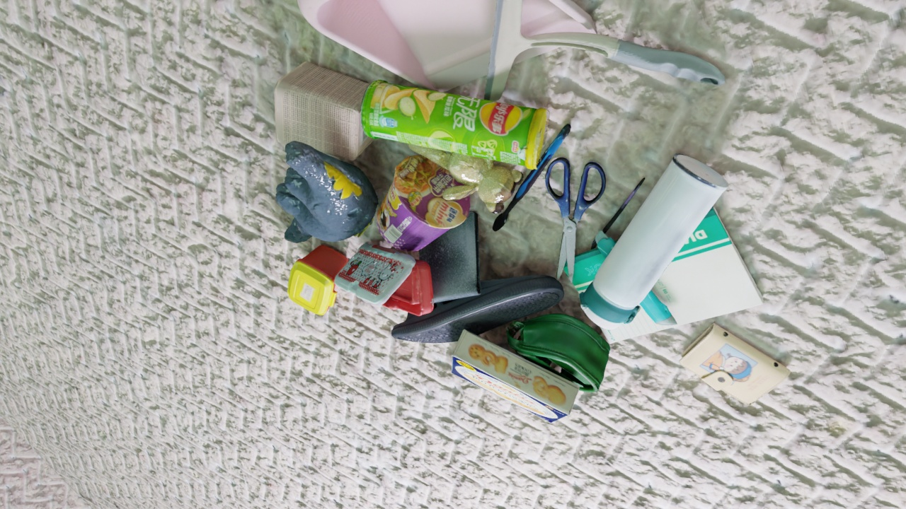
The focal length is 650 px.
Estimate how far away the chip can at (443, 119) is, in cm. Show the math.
Opposite edges: (361, 108), (544, 139)
True span across the view ≈ 22.1 cm
Span in pixels = √((544 − 361)² + (139 − 108)²) = 186 px
Depth = focal length × true span ÷ span in pixels = 650 × 22.1 ÷ 186 = 77.2 cm
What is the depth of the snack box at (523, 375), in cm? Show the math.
Opposite edges: (453, 348), (572, 407)
True span across the view ≈ 19.7 cm
Span in pixels = √((572 − 453)² + (407 − 348)²) = 133 px
Depth = focal length × true span ÷ span in pixels = 650 × 19.7 ÷ 133 = 96.3 cm
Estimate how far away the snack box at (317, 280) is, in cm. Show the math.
Opposite edges: (325, 244), (305, 309)
True span across the view ≈ 10.9 cm
Span in pixels = √((325 − 305)² + (309 − 244)²) = 68 px
Depth = focal length × true span ÷ span in pixels = 650 × 10.9 ÷ 68 = 104.2 cm
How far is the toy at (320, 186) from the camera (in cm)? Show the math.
Opposite edges: (275, 195), (377, 195)
True span across the view ≈ 14.1 cm
Span in pixels = 377 − 275 = 102 px
Depth = focal length × true span ÷ span in pixels = 650 × 14.1 ÷ 102 = 89.9 cm
